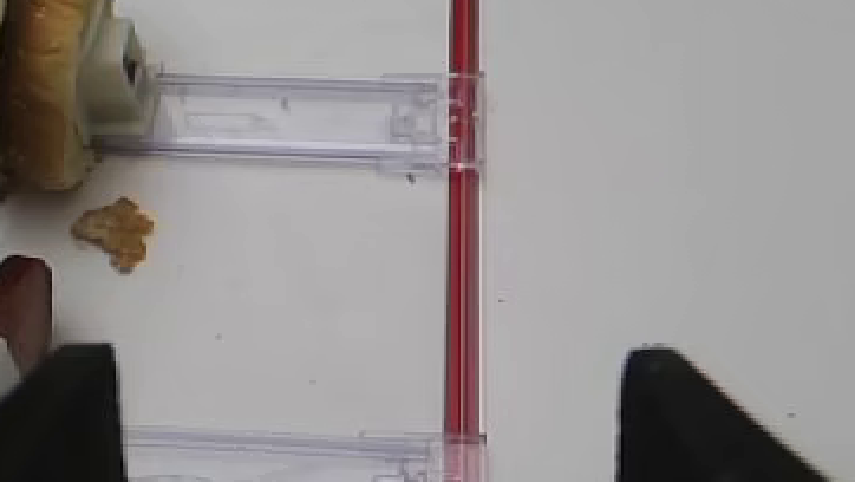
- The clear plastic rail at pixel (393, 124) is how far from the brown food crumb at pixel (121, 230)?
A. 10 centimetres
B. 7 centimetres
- A
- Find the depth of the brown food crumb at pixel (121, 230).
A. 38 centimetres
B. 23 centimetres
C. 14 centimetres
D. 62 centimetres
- A
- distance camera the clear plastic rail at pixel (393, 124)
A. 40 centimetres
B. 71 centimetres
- A
